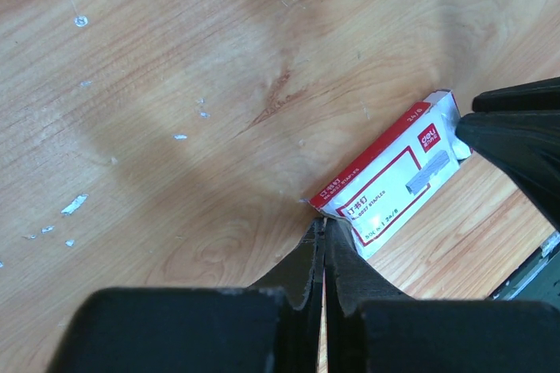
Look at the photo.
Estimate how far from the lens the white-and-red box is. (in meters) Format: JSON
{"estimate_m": 0.148}
